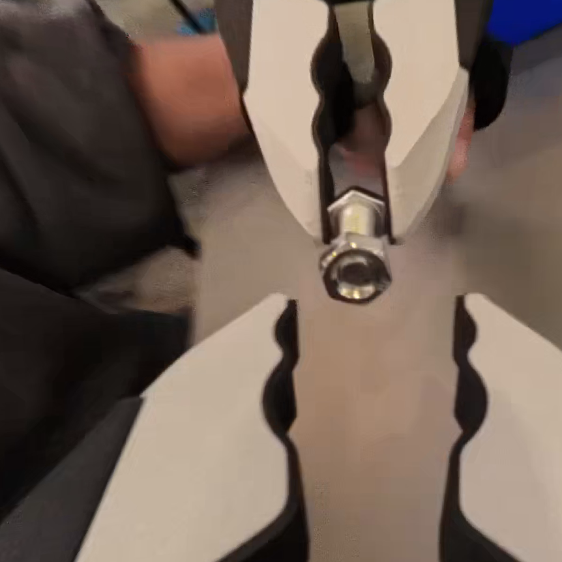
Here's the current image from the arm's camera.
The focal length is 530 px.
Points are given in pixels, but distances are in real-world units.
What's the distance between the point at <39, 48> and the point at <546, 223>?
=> 13.9 in.
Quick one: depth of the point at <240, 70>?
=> 7.2 in.
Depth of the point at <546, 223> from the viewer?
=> 10.6 in.
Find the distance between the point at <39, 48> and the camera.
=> 16.2 in.
